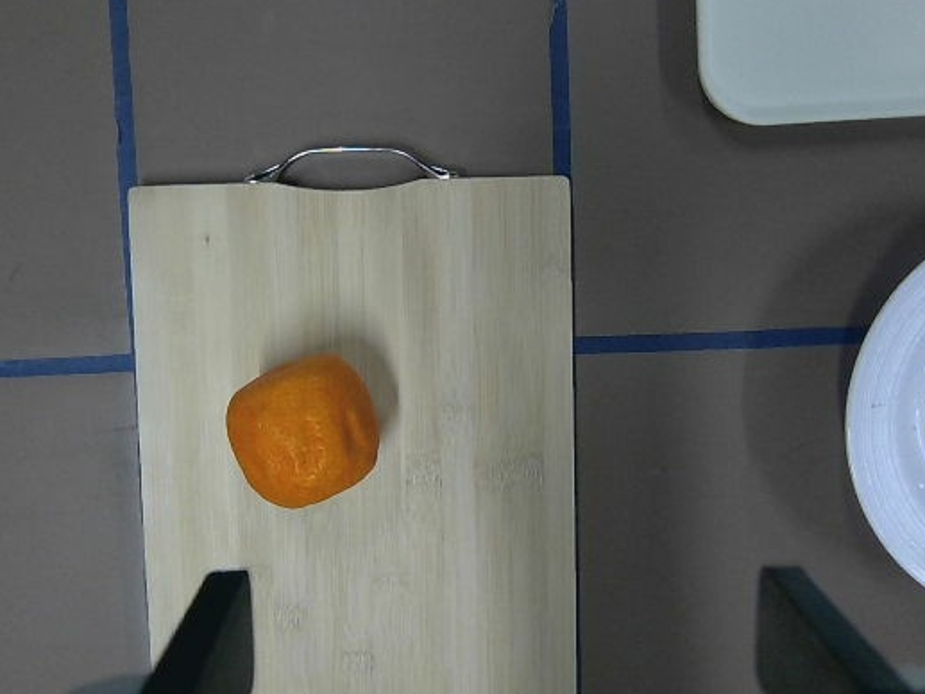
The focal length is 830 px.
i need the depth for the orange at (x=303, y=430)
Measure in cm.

39.3 cm

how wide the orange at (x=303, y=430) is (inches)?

2.8 in

